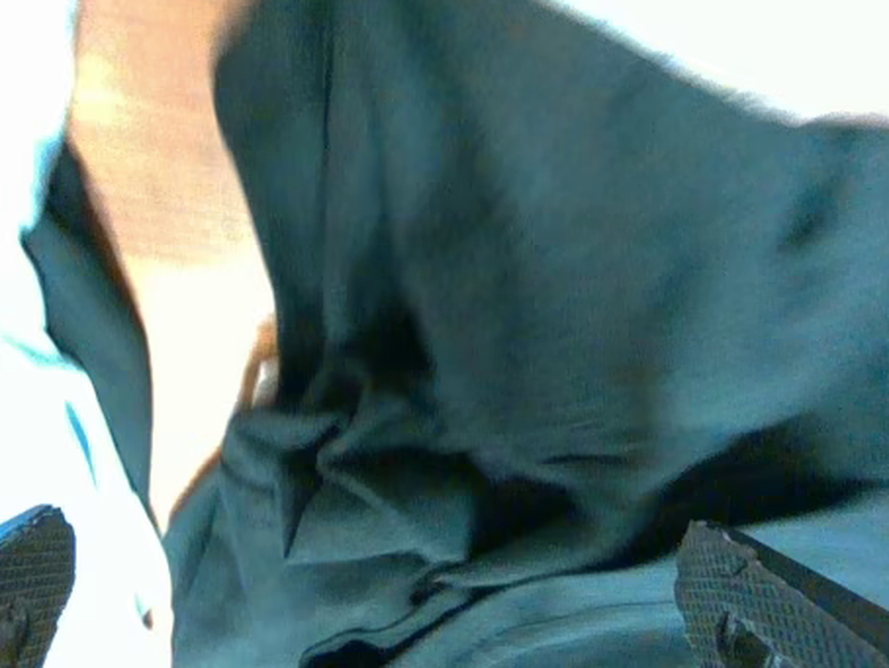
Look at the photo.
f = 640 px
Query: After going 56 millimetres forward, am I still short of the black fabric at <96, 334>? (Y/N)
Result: Y
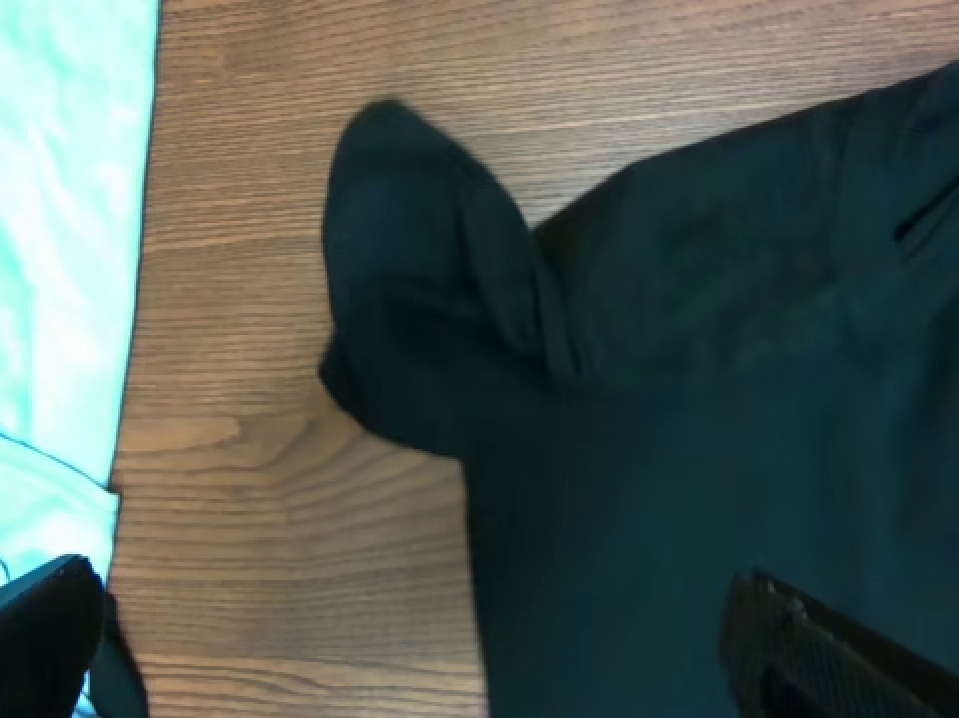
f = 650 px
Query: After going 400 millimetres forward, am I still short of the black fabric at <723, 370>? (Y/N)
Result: N
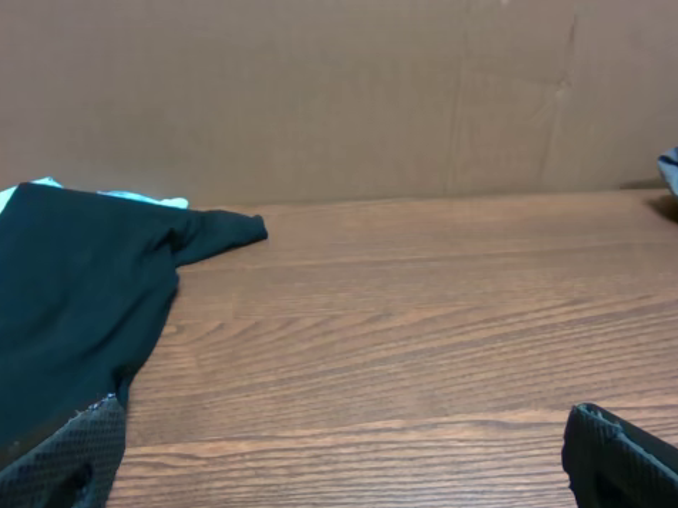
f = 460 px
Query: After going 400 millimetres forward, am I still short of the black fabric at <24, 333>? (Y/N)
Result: N
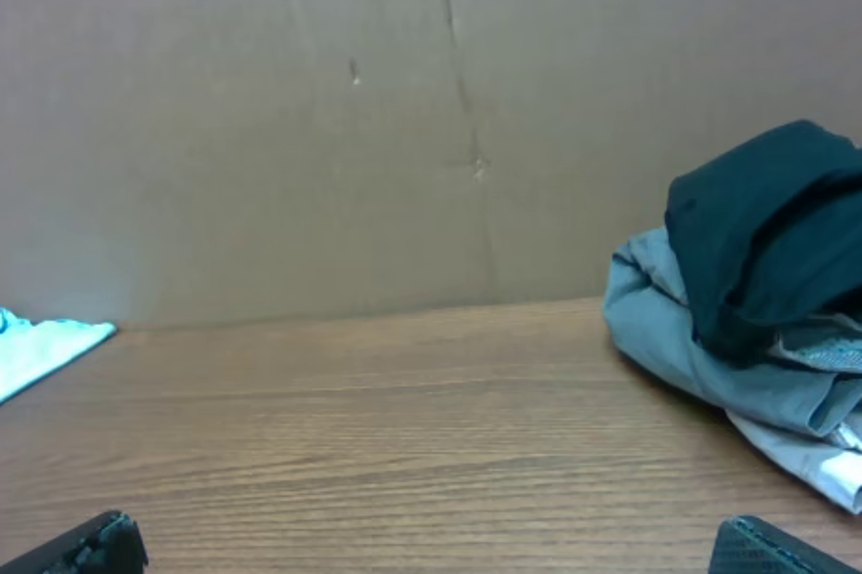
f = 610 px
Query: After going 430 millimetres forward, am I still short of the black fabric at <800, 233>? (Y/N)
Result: N
